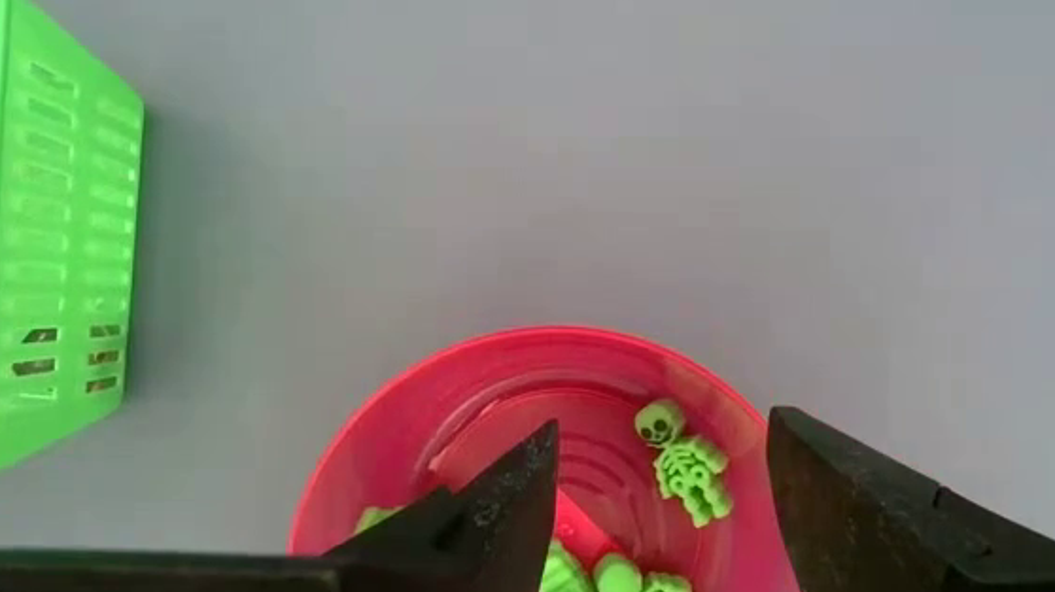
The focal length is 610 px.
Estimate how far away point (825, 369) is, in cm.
17.9
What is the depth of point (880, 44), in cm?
17.7
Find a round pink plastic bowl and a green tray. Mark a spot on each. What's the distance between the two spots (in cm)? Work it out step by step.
Round pink plastic bowl: pixel (526, 375), depth: about 16.5 cm
Green tray: pixel (65, 108), depth: about 13.5 cm
Gap across the image: about 11.7 cm
Depth gap = 16.5 - 13.5 = 3.0 cm
Distance = sqrt(gap across the image^2 + depth gap^2) = sqrt(11.7^2 + 3.0^2) = 12.1 cm
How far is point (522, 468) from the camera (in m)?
0.080
